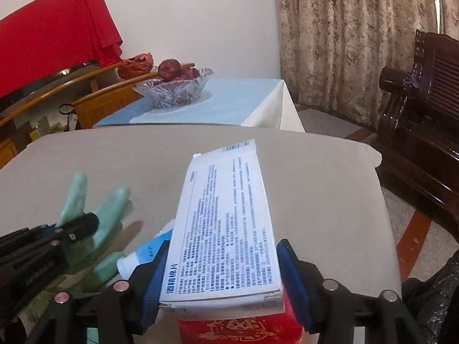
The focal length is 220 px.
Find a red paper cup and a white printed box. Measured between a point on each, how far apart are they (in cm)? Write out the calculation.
Red paper cup: at (243, 341), depth ≈ 9.5 cm
White printed box: at (225, 225), depth ≈ 11.1 cm
Offset across the image ≈ 6.4 cm
Depth offset = 11.1 - 9.5 = 1.6 cm
Total distance = √(offset across the image² + depth offset²) = √(6.4² + 1.6²) = 6.6 cm
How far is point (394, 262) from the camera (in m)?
0.16
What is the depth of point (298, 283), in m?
0.08
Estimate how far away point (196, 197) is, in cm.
13.4
